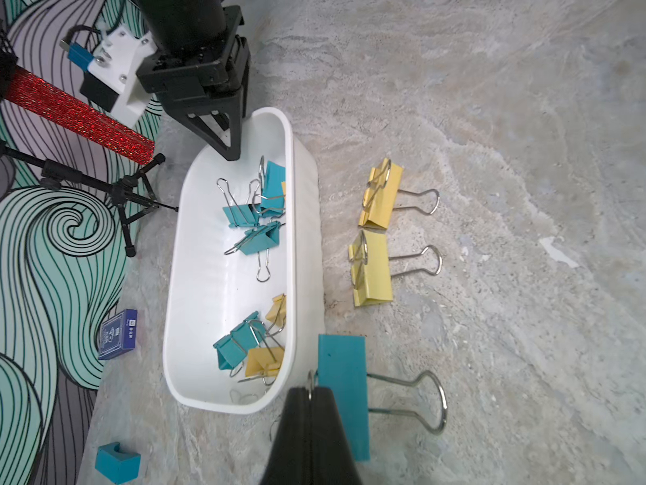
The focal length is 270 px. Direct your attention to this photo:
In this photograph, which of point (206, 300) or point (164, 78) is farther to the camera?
point (206, 300)

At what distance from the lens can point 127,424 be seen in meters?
0.379

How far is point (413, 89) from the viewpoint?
9.87 inches

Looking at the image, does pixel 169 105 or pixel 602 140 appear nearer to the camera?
pixel 602 140

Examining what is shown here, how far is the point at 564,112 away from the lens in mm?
186

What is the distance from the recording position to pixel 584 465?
0.466ft

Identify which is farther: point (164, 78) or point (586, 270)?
point (164, 78)

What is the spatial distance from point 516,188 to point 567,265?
0.176 ft

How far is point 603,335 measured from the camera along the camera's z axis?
0.151m

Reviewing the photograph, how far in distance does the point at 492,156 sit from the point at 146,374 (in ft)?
1.584

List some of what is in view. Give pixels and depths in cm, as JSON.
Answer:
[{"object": "teal clip", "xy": [343, 394], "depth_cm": 11.9}, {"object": "storage box", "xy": [198, 268], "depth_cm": 30.0}]

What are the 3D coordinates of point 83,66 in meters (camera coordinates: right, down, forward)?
(-0.203, -0.140, 0.222)

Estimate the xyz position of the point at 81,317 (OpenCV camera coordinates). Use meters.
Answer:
(-0.446, 0.128, 0.474)

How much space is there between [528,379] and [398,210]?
0.132 metres

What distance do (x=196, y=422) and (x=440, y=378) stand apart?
10.83 inches

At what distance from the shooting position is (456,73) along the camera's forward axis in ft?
0.763

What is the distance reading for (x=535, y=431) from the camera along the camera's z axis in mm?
155

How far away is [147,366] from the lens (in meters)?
0.384
